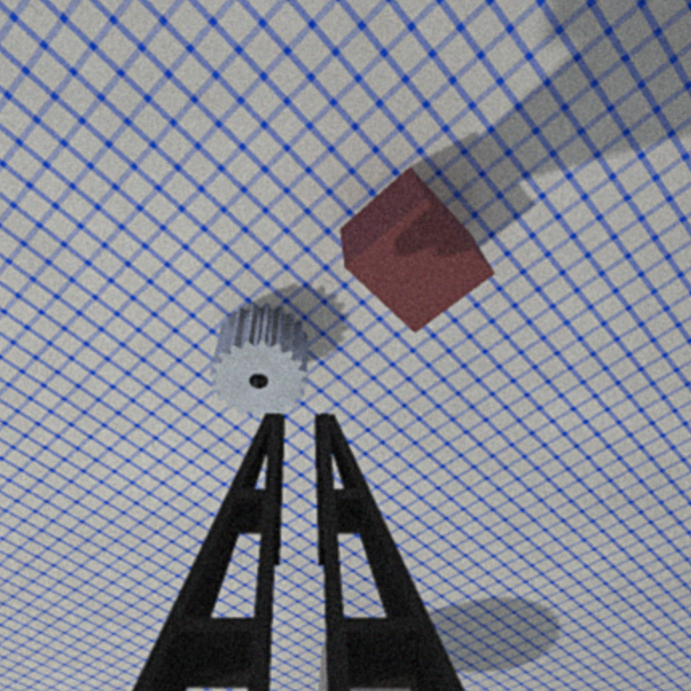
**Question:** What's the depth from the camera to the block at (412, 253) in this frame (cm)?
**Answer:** 16.1

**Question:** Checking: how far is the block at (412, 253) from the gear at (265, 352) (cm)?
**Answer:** 5.8

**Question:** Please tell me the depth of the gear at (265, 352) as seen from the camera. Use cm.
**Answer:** 18.4

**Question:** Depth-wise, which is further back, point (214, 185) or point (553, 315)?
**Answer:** point (553, 315)

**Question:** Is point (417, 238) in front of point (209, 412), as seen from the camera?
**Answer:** yes

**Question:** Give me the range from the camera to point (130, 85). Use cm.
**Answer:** 15.5

